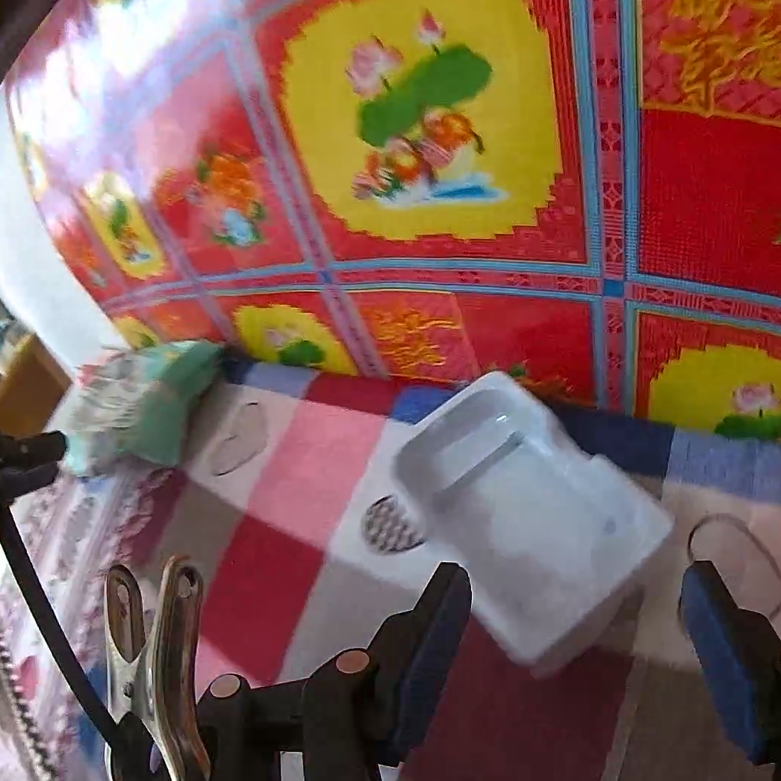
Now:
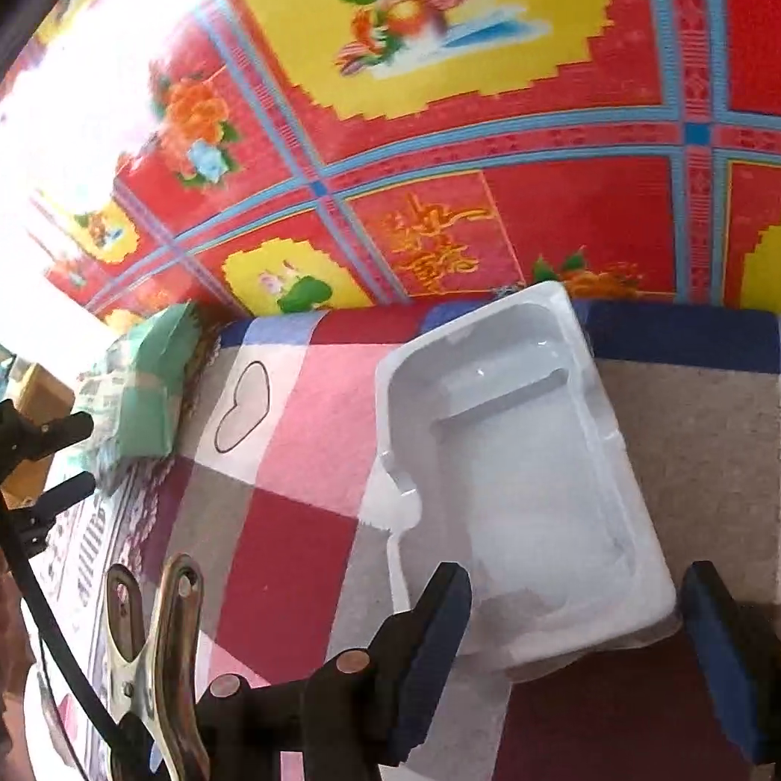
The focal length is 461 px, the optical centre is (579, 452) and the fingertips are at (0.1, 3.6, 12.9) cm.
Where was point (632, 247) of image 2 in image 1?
[561, 367]
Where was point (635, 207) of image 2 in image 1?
[564, 337]
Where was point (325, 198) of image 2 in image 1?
[331, 285]
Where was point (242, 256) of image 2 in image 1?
[253, 309]
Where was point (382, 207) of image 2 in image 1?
[374, 303]
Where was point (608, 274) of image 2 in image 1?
[544, 383]
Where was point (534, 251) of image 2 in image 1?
[489, 359]
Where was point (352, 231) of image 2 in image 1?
[349, 315]
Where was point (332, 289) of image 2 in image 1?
[325, 355]
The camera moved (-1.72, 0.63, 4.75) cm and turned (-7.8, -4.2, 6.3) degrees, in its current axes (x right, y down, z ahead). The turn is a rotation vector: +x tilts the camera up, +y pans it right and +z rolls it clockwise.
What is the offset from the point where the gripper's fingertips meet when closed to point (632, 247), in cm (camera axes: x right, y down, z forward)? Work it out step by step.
Match in image 1: (561, 367)
Lens distortion: too large to triangulate
Depth ≈ 15.2 cm
Right of the camera ≈ 1.9 cm
Down from the camera ≈ -7.3 cm
Offset = (right, down, depth) - fingertips = (1.9, -7.3, 15.2) - (0.1, 3.6, 12.9) = (1.8, -10.9, 2.3) cm
Is that point where the fingertips would close? no
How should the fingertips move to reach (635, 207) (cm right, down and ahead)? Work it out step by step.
Match in image 1: (564, 337)
Lens distortion: too large to triangulate
Depth ≈ 13.5 cm
Right of the camera ≈ 1.8 cm
Down from the camera ≈ -8.0 cm
Offset = (right, down, depth) - fingertips = (1.8, -8.0, 13.5) - (0.1, 3.6, 12.9) = (1.7, -11.6, 0.6) cm
Is that point where the fingertips would close? no
